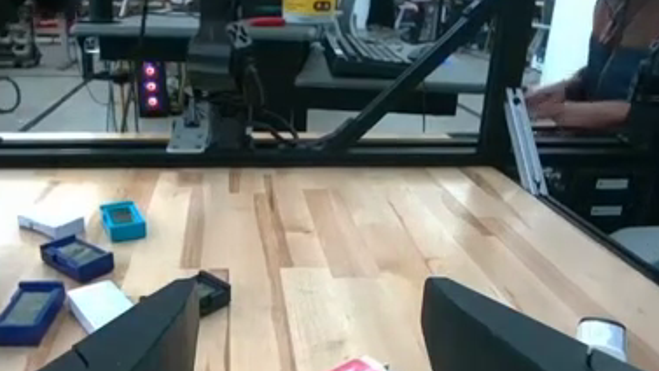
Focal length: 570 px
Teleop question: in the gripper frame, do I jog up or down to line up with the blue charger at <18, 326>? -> down
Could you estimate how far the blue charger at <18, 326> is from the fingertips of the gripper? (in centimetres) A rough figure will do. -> 33 cm
